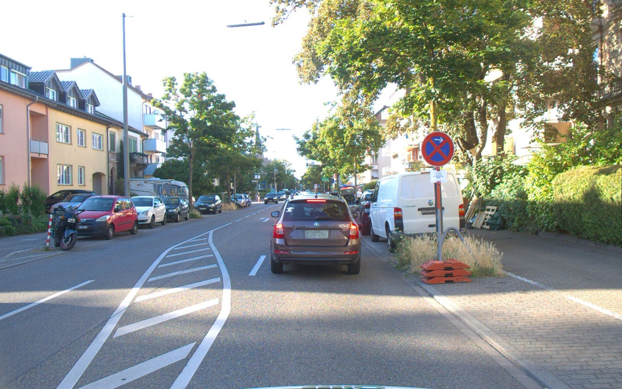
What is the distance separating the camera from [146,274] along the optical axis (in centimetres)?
1013

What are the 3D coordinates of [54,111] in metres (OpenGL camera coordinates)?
(-19.39, 5.63, -38.83)

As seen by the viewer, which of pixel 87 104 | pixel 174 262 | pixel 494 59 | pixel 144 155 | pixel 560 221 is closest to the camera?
pixel 494 59

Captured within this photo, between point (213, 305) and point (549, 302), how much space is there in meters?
4.58

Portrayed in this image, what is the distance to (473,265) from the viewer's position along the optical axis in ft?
31.5

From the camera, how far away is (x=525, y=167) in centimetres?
1726

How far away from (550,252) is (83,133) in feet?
135

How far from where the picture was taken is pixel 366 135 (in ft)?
94.2

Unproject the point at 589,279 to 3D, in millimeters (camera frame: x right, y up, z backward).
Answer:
(4498, -1385, -8598)

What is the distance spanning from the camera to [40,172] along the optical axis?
37.8 metres

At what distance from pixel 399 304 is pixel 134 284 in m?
4.64

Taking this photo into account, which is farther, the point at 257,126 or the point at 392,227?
the point at 257,126

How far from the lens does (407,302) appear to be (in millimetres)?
7581

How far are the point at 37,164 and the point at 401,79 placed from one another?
33.8 meters

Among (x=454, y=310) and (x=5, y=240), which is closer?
(x=454, y=310)

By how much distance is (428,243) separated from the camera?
10418mm

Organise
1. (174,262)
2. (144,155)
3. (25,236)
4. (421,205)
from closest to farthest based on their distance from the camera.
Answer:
(174,262)
(421,205)
(25,236)
(144,155)

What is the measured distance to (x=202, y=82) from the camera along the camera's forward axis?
34483 mm

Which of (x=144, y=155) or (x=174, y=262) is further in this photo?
(x=144, y=155)

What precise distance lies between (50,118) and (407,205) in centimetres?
3369

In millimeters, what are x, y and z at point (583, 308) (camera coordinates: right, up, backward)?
(3416, -1428, -6678)

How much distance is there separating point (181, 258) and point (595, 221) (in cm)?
976

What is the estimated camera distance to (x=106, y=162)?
160ft
